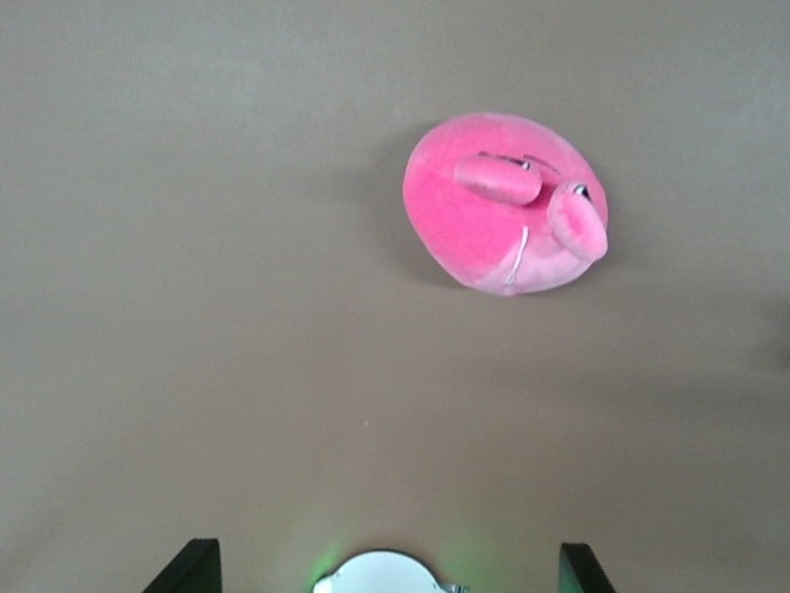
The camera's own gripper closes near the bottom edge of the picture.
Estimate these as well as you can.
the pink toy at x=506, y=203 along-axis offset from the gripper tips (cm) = 29.0
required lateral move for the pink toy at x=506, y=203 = right
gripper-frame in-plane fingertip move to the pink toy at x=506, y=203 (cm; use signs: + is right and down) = (7.0, -15.9)
